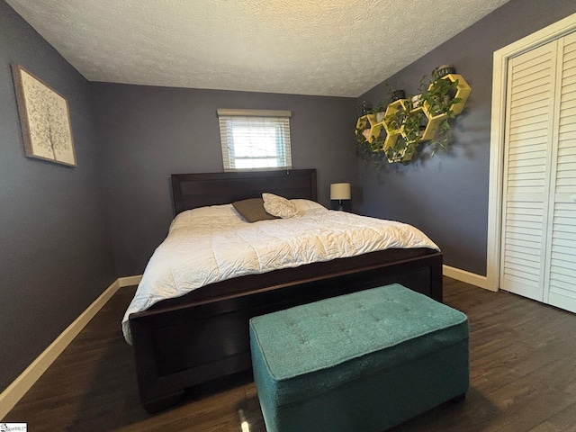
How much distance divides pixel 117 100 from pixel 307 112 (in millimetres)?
2411

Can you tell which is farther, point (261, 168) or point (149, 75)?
point (261, 168)

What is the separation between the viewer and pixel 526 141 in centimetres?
199

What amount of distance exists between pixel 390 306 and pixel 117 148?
10.8 feet

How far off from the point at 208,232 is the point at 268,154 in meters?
1.77

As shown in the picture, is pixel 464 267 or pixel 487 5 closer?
pixel 487 5

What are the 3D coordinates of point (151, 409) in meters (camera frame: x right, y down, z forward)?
(-0.69, 0.98, 1.22)

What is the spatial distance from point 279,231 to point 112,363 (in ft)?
4.69

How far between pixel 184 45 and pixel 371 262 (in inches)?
97.3

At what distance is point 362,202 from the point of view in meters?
3.96

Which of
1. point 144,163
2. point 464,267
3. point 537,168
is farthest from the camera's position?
point 144,163

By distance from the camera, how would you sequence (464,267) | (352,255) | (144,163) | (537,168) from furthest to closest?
(144,163) > (464,267) > (537,168) > (352,255)

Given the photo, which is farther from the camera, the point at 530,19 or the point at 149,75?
the point at 149,75

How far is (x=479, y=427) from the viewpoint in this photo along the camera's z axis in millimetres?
1048

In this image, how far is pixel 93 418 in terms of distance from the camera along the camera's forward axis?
1217mm

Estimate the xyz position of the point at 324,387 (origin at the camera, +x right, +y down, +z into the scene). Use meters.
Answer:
(0.13, 0.63, 0.89)

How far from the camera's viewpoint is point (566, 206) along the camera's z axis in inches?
71.1

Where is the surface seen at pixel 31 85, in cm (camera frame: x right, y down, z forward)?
(-183, -94, 172)

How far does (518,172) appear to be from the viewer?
2.06 m

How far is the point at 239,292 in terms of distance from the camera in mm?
1353

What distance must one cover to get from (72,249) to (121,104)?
70.4 inches

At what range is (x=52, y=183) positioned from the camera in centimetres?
193

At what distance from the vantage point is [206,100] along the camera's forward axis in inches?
123
